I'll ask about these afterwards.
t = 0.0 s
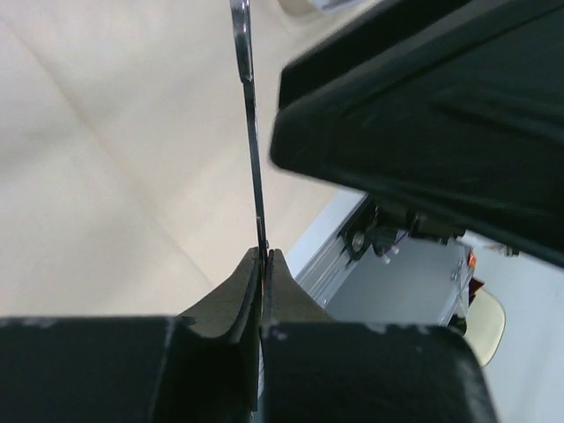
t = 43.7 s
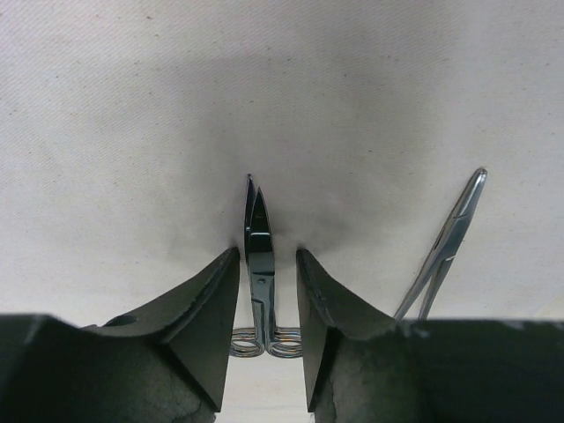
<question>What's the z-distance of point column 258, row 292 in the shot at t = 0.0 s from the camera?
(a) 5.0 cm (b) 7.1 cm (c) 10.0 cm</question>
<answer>c</answer>
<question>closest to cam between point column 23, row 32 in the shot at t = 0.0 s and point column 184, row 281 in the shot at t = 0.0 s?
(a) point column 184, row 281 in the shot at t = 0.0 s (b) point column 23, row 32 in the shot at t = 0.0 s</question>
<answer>b</answer>
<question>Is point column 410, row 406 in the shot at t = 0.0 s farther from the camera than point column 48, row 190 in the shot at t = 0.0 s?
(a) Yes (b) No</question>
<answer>b</answer>
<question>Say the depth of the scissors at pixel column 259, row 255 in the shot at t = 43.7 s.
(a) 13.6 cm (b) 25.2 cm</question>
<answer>a</answer>
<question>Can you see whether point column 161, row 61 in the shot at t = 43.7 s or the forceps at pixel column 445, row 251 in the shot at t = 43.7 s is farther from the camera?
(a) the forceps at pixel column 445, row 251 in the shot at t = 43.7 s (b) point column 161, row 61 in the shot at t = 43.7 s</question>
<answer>a</answer>
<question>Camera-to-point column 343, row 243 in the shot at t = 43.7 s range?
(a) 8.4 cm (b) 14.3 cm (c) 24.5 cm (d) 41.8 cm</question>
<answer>b</answer>
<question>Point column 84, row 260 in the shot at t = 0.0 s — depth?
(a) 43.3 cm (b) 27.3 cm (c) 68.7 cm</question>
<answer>b</answer>
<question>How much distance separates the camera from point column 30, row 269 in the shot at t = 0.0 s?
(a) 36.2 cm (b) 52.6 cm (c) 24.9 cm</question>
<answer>c</answer>
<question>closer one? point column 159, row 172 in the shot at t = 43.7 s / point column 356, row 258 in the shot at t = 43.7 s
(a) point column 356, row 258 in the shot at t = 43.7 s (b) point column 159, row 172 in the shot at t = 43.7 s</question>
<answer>b</answer>
